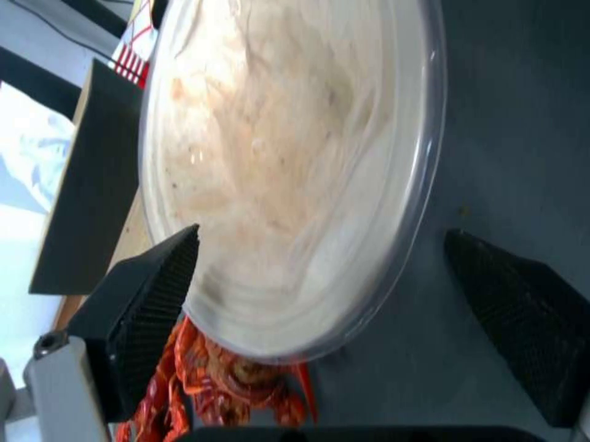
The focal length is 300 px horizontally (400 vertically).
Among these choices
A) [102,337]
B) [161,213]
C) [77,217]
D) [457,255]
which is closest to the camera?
[102,337]

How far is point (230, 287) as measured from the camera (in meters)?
0.125

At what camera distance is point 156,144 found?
189mm

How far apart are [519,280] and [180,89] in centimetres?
20.1

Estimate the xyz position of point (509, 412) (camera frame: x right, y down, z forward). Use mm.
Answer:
(74, 49, 102)

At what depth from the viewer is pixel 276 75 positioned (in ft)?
0.559

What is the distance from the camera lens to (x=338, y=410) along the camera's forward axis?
5.72 inches

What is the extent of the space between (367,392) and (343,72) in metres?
0.109

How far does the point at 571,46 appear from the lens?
10.7 centimetres

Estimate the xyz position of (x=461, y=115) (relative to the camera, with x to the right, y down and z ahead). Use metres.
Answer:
(0.072, -0.035, 0.129)

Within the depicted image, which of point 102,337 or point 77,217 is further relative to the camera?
point 77,217

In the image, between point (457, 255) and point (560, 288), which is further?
point (457, 255)

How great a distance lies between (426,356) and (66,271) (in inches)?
18.94

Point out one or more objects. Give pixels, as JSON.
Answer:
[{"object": "beige round bowl", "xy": [289, 171]}]

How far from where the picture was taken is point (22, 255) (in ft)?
1.527

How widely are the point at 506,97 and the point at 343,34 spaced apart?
0.069 metres

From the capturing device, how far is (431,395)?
0.119 meters

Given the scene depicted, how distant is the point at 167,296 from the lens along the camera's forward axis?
94 millimetres
